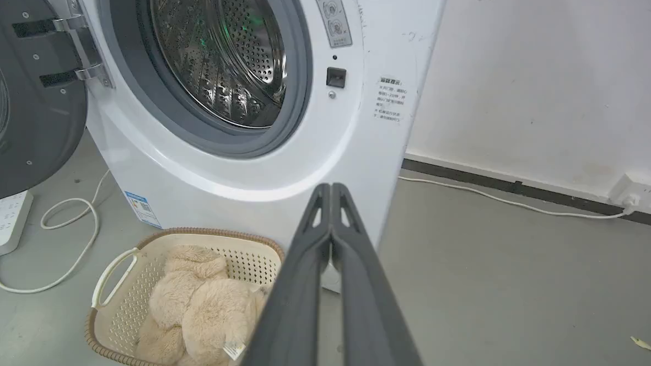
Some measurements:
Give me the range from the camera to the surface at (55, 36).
Looks like 40.7cm.

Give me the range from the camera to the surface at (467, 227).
Looks like 81.8cm.

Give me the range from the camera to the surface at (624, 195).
Looks like 83.2cm.

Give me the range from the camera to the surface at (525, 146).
Looks like 80.6cm.

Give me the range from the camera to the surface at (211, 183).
Looks like 54.4cm.

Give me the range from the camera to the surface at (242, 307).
Looks like 49.3cm.

